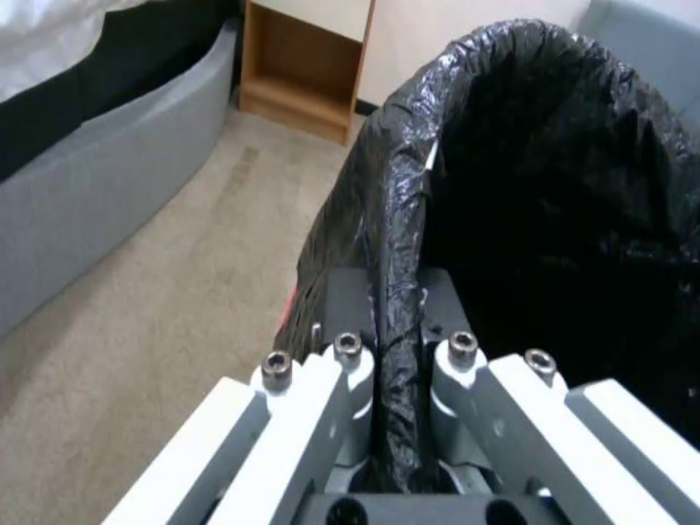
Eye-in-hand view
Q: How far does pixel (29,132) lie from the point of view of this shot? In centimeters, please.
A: approx. 45.7 cm
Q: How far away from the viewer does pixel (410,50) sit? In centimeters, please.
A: approx. 145.9 cm
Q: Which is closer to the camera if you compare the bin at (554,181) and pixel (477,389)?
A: pixel (477,389)
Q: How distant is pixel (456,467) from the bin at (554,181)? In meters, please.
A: approx. 0.162 m
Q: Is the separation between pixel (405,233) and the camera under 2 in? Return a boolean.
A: false
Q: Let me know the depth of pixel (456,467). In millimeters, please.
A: approx. 89 mm
